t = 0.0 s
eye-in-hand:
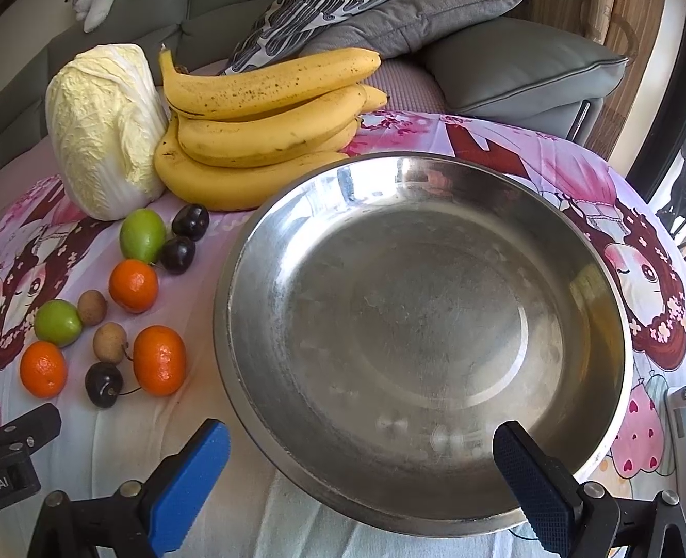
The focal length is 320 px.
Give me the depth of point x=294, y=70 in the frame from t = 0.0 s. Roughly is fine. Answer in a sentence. It's 21cm away.
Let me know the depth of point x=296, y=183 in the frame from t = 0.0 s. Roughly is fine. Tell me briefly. About 20cm from the camera.
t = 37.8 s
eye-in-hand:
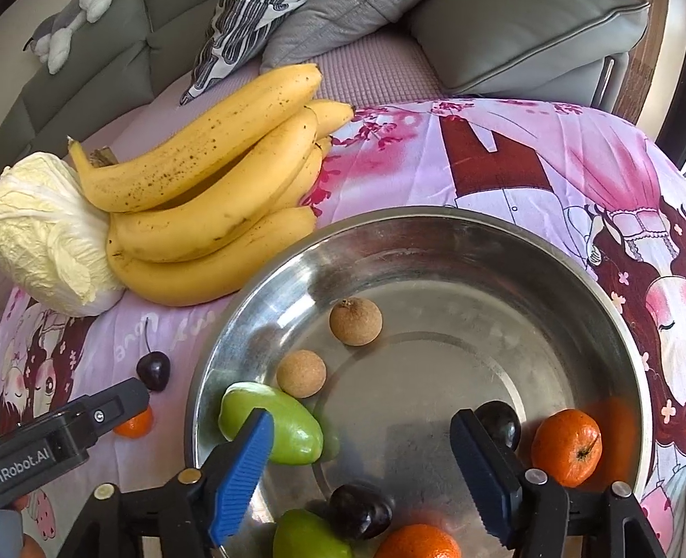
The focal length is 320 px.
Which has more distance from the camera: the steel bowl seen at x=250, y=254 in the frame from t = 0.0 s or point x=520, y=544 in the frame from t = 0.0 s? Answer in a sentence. The steel bowl seen at x=250, y=254 in the frame from t = 0.0 s is more distant.
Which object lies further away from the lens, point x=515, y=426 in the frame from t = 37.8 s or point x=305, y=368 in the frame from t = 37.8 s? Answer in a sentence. Point x=305, y=368 in the frame from t = 37.8 s lies farther out.
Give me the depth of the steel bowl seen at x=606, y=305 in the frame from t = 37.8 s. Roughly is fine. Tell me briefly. Somewhere near 12cm.
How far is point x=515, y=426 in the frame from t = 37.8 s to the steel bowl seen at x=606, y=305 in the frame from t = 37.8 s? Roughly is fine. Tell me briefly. Looks like 8cm.
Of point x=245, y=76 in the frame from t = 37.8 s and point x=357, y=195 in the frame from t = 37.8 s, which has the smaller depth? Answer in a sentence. The closer one is point x=357, y=195 in the frame from t = 37.8 s.
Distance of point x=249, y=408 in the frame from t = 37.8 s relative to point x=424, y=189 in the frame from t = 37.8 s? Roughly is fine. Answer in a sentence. The distance is about 19cm.
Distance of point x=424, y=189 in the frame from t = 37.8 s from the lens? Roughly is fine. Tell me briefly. Somewhere near 22cm.
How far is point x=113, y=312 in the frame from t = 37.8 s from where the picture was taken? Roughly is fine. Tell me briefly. 24cm, roughly.
